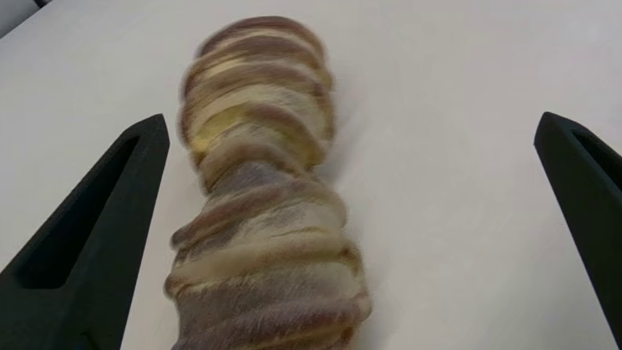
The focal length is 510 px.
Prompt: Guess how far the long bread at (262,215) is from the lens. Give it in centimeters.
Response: roughly 14.7 cm

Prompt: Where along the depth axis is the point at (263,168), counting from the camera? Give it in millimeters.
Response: roughly 166 mm

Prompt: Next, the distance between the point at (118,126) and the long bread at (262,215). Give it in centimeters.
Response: roughly 14.2 cm

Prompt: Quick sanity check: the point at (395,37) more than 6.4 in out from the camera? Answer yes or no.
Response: yes

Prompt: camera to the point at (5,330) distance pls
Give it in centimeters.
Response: roughly 6.8 cm

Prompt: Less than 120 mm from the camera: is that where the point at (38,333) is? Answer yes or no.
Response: yes

